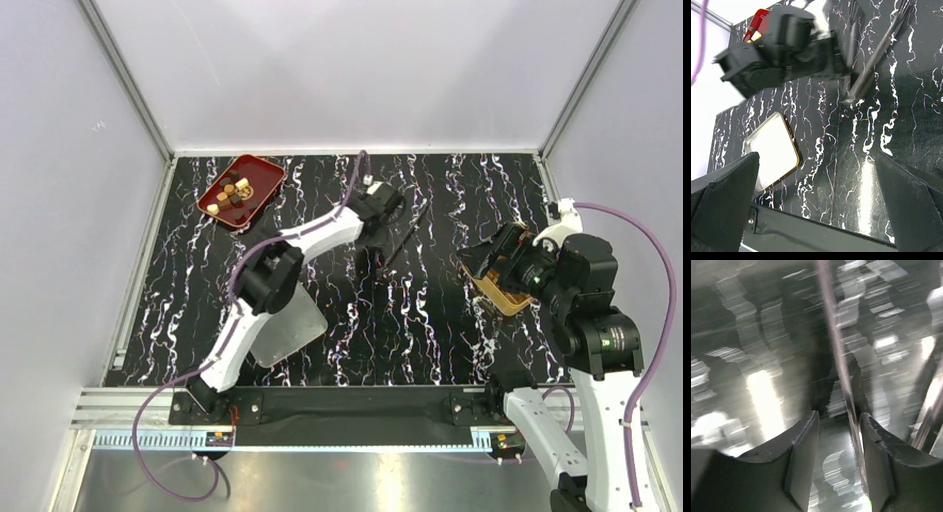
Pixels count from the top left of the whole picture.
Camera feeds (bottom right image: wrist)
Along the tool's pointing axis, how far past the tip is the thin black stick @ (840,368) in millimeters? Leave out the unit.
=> 24
